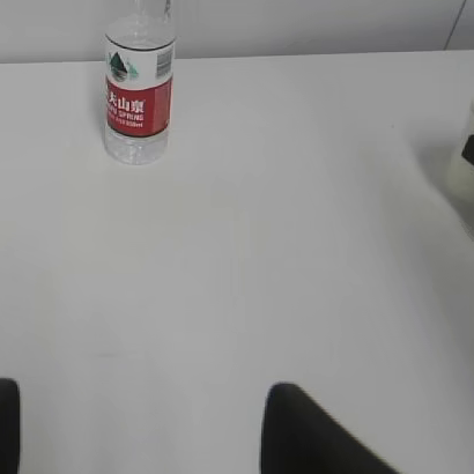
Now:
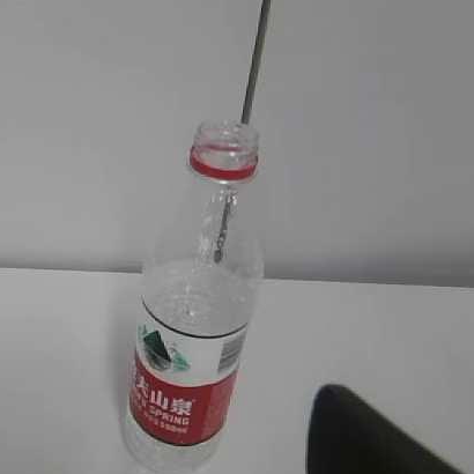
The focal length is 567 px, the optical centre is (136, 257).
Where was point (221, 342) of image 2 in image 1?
[156, 54]
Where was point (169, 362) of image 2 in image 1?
[126, 73]
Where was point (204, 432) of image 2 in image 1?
[154, 126]
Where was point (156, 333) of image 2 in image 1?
[116, 54]
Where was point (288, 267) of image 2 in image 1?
[226, 48]
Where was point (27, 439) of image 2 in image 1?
[43, 154]
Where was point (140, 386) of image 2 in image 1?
[111, 100]
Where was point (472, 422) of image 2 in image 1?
[340, 126]
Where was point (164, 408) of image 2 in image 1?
[127, 110]
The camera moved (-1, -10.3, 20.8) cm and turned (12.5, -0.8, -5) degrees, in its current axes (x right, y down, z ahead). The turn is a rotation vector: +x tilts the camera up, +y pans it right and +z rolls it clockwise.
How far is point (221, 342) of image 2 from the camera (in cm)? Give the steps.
Same point in image 1: (156, 54)
Lens distortion: small
Without the rotation = (156, 54) rotated by (-12.5, 0.8, 5) degrees = (174, 188)
Parallax in y = 188 - 342 = -154 px
Pixels from centre = 188 - 257 = -69 px
Depth = (focal length * move down - pixels from centre * move ahead) / parallax = (567 * (-10.3) - (-69) * 20.8) / (-154) = (-5840.1 - (-1435.2)) / (-154) = -4404.9 / (-154) = 28.6 cm
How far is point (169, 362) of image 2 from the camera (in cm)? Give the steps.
Same point in image 1: (126, 73)
Lens distortion: small
Without the rotation = (126, 73) rotated by (-12.5, 0.8, 5) degrees = (144, 203)
Parallax in y = 203 - 362 = -159 px
Pixels from centre = 203 - 257 = -54 px
Depth = (focal length * move down - pixels from centre * move ahead) / parallax = (567 * (-10.3) - (-54) * 20.8) / (-159) = (-5840.1 - (-1123.2)) / (-159) = -4716.9 / (-159) = 29.7 cm
